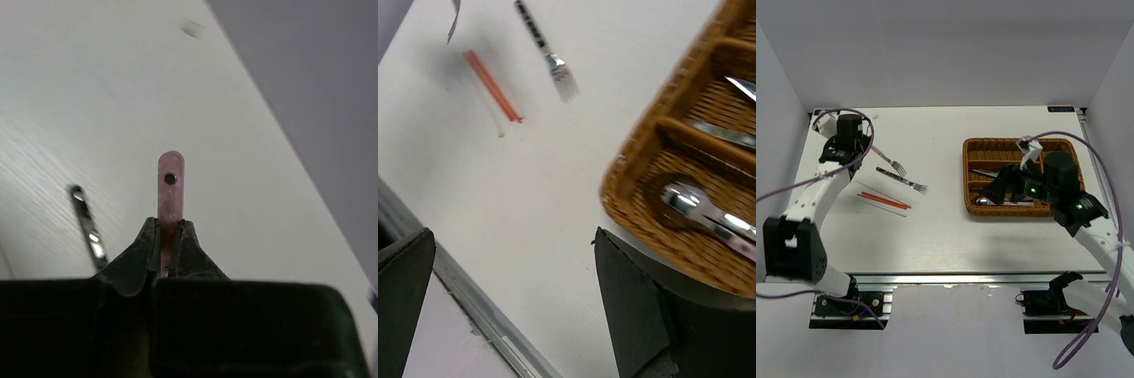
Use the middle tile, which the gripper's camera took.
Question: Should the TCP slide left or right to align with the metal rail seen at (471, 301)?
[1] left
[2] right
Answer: 1

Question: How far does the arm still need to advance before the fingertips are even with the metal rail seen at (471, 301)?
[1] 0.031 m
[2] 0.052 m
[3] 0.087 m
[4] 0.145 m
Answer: 3

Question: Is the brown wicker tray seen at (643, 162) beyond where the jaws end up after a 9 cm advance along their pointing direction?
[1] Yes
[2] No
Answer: 1

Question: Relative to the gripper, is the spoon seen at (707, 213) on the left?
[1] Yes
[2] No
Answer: 2

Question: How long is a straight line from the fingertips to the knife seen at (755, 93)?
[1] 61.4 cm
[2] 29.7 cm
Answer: 2

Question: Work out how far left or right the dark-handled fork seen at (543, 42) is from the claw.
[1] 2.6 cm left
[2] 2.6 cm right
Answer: 2

